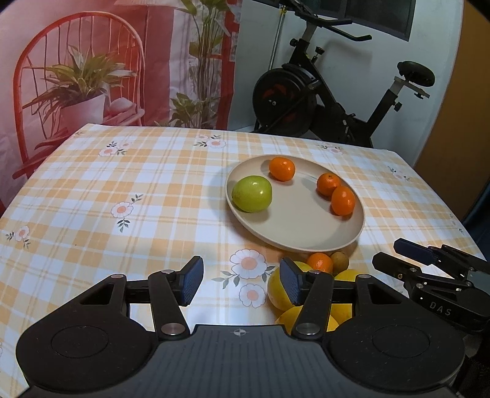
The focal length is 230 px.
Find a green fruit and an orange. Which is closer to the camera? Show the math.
Green fruit: pixel (252, 192), depth ≈ 26.6 cm
Orange: pixel (281, 167), depth ≈ 33.5 cm
Depths: 26.6 < 33.5
Closer to the camera: green fruit
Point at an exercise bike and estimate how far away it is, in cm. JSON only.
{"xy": [286, 108], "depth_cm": 129.2}
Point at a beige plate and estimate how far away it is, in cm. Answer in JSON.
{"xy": [298, 221], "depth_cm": 29.0}
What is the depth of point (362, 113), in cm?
121.7
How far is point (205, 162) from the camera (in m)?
0.375
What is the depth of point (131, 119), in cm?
63.0
